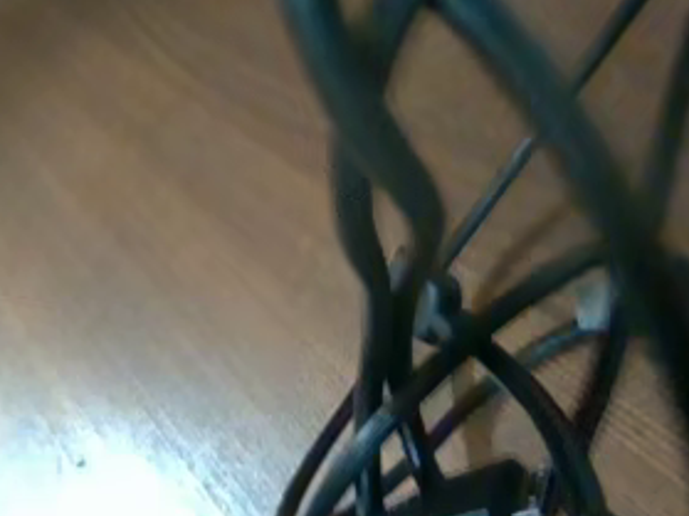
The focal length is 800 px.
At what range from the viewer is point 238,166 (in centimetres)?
39.9

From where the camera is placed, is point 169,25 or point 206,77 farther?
point 169,25

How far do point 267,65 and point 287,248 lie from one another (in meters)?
0.117

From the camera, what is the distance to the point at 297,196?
366 millimetres

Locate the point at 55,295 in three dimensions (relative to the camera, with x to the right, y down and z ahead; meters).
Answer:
(-0.168, 0.021, 0.446)

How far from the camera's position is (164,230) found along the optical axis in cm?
41.3

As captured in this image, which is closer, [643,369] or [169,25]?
[643,369]

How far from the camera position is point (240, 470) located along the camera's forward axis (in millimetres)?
318

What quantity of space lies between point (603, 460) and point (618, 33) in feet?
0.505

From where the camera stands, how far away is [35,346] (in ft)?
1.430

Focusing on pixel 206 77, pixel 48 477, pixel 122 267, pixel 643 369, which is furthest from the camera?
pixel 206 77

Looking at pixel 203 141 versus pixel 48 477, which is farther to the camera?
pixel 203 141

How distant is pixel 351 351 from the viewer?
314 mm

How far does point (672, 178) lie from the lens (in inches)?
10.75

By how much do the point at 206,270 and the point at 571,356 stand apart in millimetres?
180

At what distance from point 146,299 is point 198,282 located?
0.036 metres

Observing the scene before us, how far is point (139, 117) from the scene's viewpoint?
0.471 m

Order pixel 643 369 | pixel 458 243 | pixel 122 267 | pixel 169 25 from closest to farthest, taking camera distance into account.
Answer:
pixel 643 369, pixel 458 243, pixel 122 267, pixel 169 25

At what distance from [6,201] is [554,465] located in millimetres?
419

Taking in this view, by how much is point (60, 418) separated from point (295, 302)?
0.151 metres

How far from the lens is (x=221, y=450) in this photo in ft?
1.075

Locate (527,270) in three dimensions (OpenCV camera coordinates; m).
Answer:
(0.060, 0.004, 0.287)

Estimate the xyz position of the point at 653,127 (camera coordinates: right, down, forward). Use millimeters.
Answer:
(99, -43, 284)
